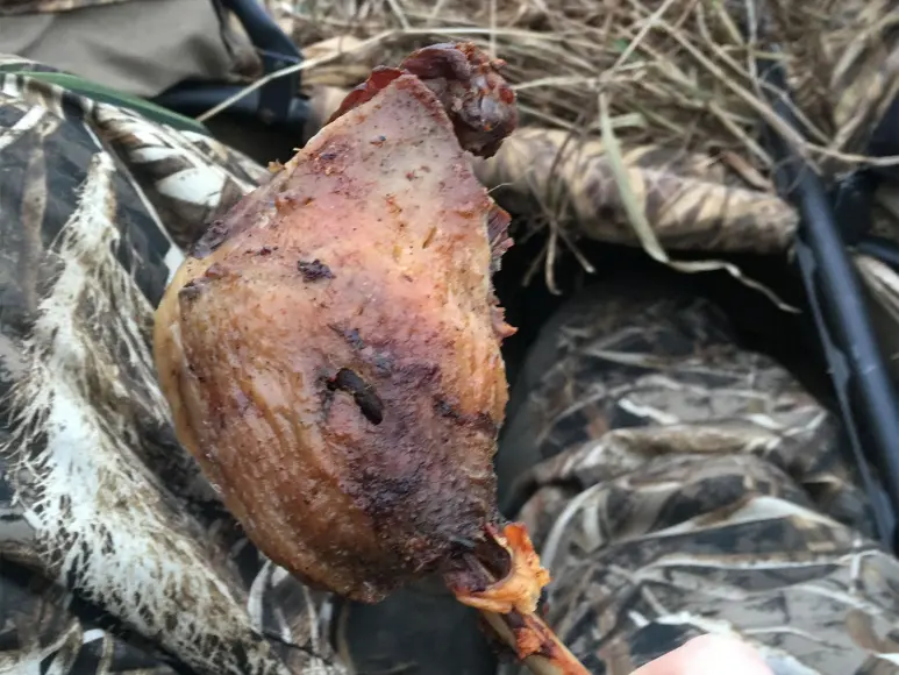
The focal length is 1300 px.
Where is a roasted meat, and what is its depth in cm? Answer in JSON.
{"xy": [355, 333], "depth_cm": 26.2}
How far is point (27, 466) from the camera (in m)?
0.277
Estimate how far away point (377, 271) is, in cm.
26.6
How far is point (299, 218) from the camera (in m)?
0.271
